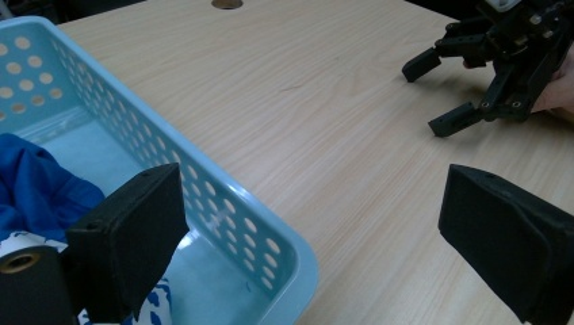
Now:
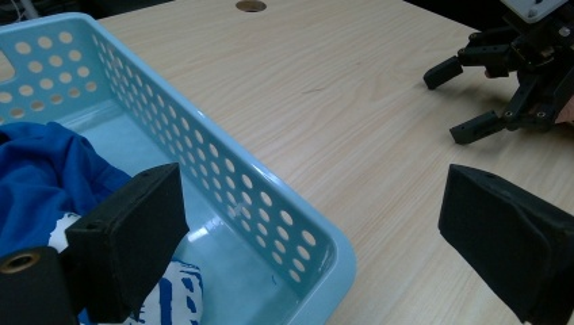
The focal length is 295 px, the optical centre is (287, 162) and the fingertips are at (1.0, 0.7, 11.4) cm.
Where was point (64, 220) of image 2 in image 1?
[10, 240]
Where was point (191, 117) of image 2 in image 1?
[151, 123]
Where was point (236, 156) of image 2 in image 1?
[198, 164]
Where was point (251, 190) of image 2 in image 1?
[215, 197]
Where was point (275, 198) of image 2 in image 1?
[237, 206]
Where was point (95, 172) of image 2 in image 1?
[56, 184]
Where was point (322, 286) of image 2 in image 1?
[286, 294]
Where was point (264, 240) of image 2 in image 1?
[235, 247]
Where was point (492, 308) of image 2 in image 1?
[471, 304]
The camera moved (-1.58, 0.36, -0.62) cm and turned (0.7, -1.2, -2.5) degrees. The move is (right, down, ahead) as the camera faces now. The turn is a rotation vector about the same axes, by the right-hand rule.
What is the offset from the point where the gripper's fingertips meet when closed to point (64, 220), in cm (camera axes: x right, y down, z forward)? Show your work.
Same point in image 1: (10, 240)
Lens distortion: small
With the camera's turn undone = (10, 240) rotated by (-0.7, 1.2, 2.5) degrees = (17, 230)
Shift in x = 17 - 64 = -47 px
Pixels from centre = 17 - 287 = -270 px
Depth = (focal length × move right - pixels from centre × move ahead) / shift = (295 × (-1.58) - (-270) × (-0.62)) / (-47) = (-466.1 - 167.4) / (-47) = -633.5 / (-47) = 13.5 cm
Right of the camera = (x - centre x) × depth / focal length = (64 - 287) × 13.5 / 295 = -10.2 cm
Down from the camera = (y - centre y) × depth / focal length = (220 - 162) × 13.5 / 295 = 2.7 cm
From the fingertips = (right, down, depth) - fingertips = (-10.2, 2.7, 13.5) - (1.0, 0.7, 11.4) = (-11.2, 2.0, 2.1) cm
Between the fingers? no
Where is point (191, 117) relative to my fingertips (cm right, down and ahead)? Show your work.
Same point in image 1: (151, 123)
Lens distortion: small
With the camera's turn undone = (151, 123) rotated by (-0.7, 1.2, 2.5) degrees = (160, 121)
Shift in x = 160 - 191 = -31 px
Pixels from centre = 160 - 287 = -127 px
Depth = (focal length × move right - pixels from centre × move ahead) / shift = (295 × (-1.58) - (-127) × (-0.62)) / (-31) = (-466.1 - 78.74) / (-31) = -544.84 / (-31) = 17.6 cm
Right of the camera = (x - centre x) × depth / focal length = (191 - 287) × 17.6 / 295 = -5.7 cm
Down from the camera = (y - centre y) × depth / focal length = (117 - 162) × 17.6 / 295 = -2.7 cm
From the fingertips = (right, down, depth) - fingertips = (-5.7, -2.7, 17.6) - (1.0, 0.7, 11.4) = (-6.7, -3.4, 6.2) cm
Between the fingers? no
